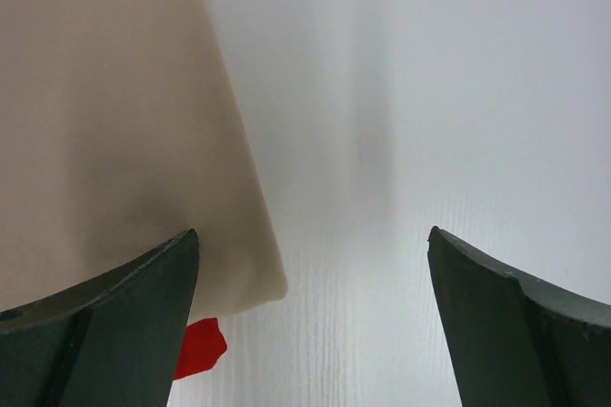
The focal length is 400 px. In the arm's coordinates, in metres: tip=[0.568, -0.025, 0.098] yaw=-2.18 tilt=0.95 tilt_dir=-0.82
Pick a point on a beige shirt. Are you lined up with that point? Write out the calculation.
Beige shirt: pixel (65, 134)
Where the gripper would land if lowered vertically: (276, 227)
Offset right in the picture ~ -0.099 m
Offset up in the picture ~ 0.043 m
Picture right, in the arm's axes = (cos(yaw), sin(yaw)) = (cos(-2.18), sin(-2.18)) = (-0.572, -0.820)
Picture up, in the arm's axes = (-sin(yaw), cos(yaw)) = (0.820, -0.572)
Move = offset right * picture right + offset up * picture up = -0.099 * (-0.572, -0.820) + 0.043 * (0.820, -0.572) = (0.092, 0.057) m
New position = tip + move = (0.568, -0.025) + (0.092, 0.057) = (0.660, 0.032) m
Length of the move = sqrt(0.092**2 + 0.057**2) = 0.108 m
Lined up (within 0.02 m)? 0.108 >= 0.02, so no
